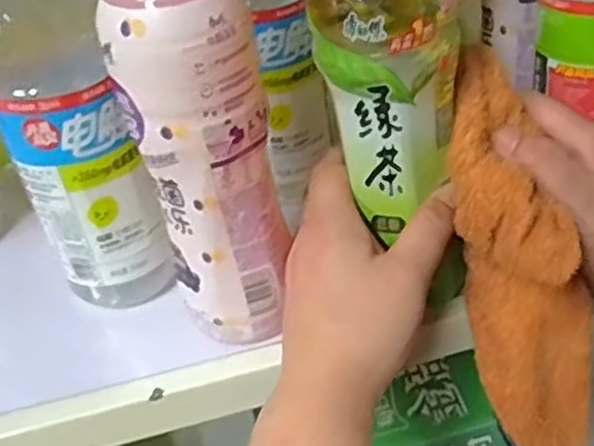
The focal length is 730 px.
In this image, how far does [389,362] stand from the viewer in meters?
0.313

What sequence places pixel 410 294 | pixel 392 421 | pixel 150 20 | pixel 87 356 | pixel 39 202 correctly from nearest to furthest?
pixel 150 20
pixel 410 294
pixel 39 202
pixel 392 421
pixel 87 356

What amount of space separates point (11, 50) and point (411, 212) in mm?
196

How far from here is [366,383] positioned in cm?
30.7

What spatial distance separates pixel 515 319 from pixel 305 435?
130mm

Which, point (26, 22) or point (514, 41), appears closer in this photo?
point (26, 22)

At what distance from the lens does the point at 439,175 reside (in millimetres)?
348

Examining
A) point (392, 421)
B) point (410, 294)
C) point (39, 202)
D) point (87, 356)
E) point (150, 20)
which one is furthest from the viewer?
point (87, 356)

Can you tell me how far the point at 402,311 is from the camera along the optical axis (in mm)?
319

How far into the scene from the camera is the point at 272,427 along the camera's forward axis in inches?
11.85

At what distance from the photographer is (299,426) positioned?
0.957ft

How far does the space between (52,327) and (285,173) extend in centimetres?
27.1

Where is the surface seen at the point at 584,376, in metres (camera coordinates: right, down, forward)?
(0.151, 0.081, 0.367)

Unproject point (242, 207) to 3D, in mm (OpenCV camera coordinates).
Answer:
(-25, -7, 347)

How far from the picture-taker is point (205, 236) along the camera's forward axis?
1.160 feet

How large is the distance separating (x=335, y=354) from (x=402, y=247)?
6.0 cm

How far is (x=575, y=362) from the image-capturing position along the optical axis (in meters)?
0.361

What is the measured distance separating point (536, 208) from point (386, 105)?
0.265 feet

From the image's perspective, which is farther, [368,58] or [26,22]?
[26,22]

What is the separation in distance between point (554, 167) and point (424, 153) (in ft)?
0.203

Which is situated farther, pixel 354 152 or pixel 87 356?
pixel 87 356

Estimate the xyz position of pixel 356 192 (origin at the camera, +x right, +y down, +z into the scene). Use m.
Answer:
(0.029, -0.015, 0.359)

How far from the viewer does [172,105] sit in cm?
30.9
